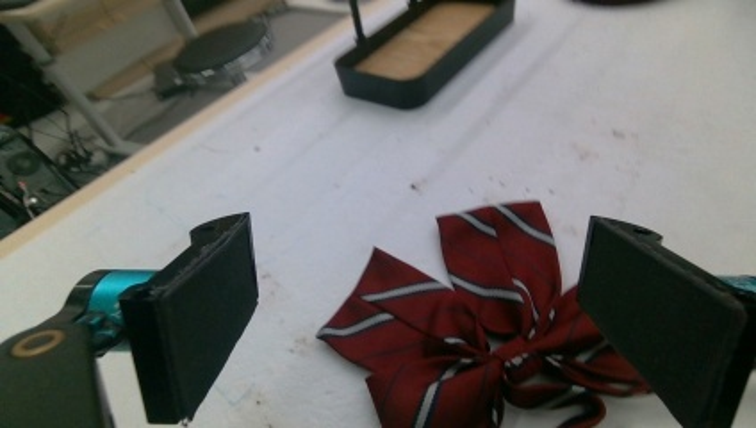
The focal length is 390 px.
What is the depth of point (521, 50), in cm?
37.1
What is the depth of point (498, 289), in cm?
19.8
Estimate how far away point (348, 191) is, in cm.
28.2
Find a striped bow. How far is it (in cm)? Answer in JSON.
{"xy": [412, 327], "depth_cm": 19.6}
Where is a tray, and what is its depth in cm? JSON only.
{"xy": [402, 61], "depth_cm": 38.1}
